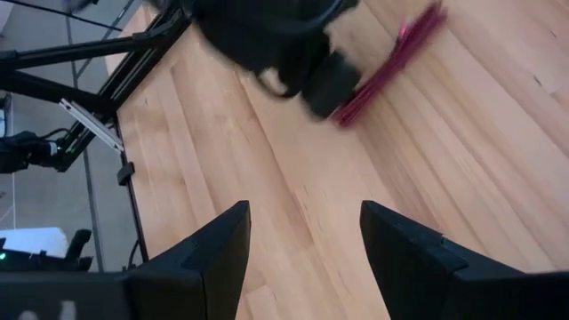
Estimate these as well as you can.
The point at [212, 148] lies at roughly 48.7cm from the camera.
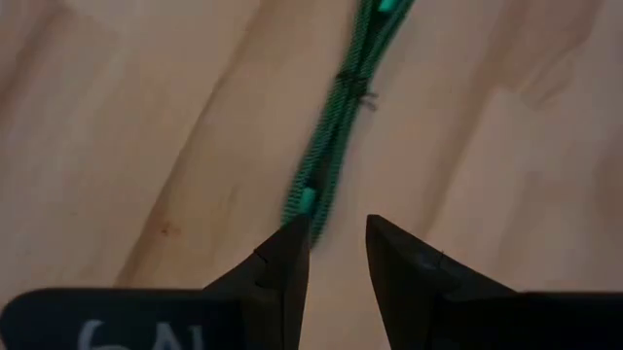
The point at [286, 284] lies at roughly 6.3cm from the camera.
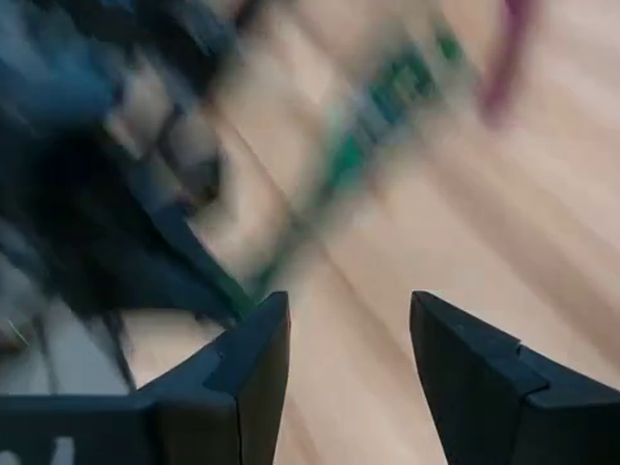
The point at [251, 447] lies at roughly 6.7cm from the camera.
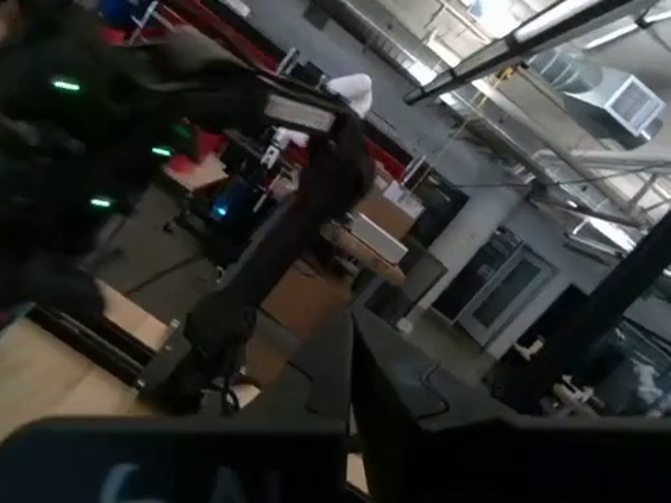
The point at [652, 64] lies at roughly 350.5cm from the camera.
